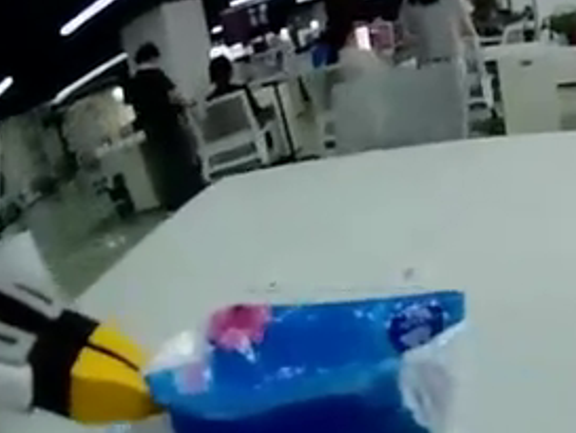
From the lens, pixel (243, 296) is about 0.631 metres away.
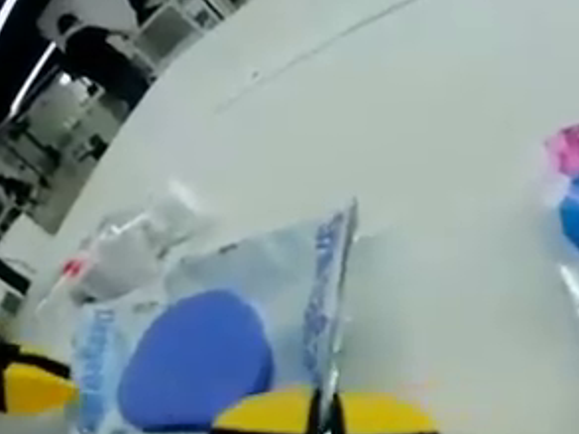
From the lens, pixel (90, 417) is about 0.218 metres away.
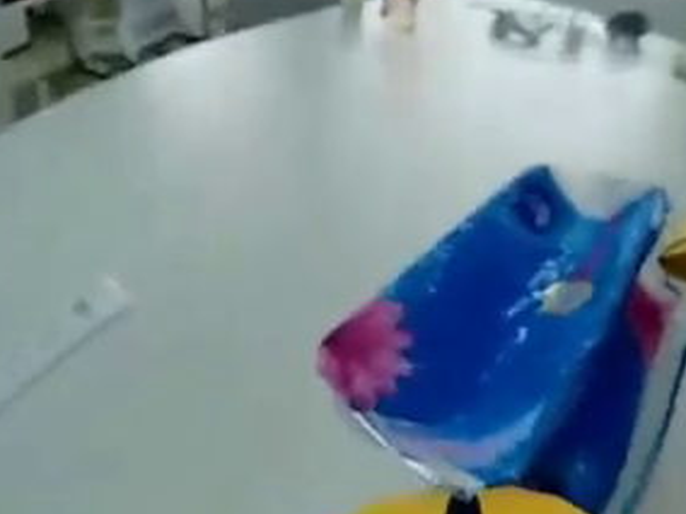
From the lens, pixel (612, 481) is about 0.127 metres away.
